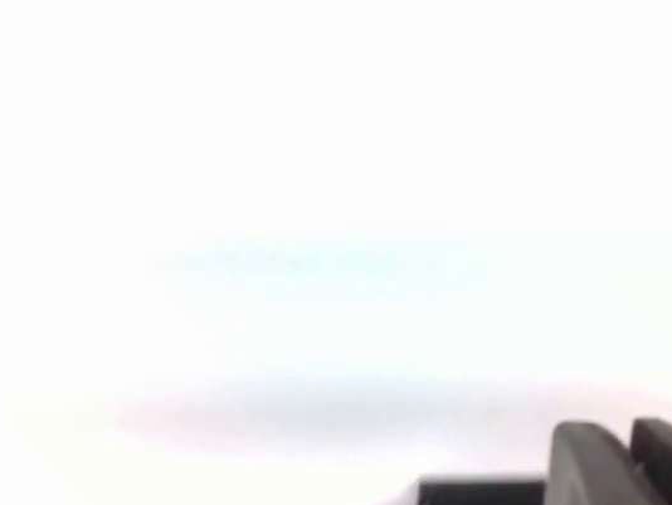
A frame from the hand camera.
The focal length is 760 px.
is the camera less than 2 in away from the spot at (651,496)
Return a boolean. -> false
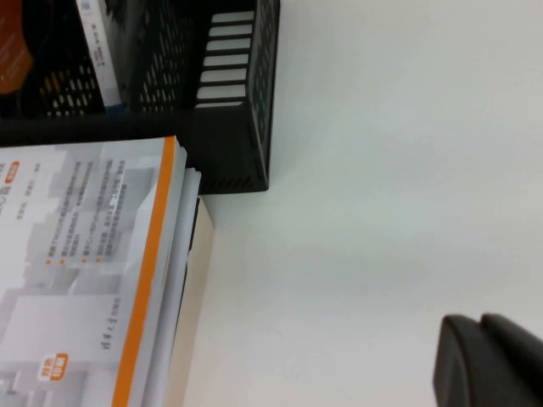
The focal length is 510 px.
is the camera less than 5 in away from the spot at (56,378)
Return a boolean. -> false
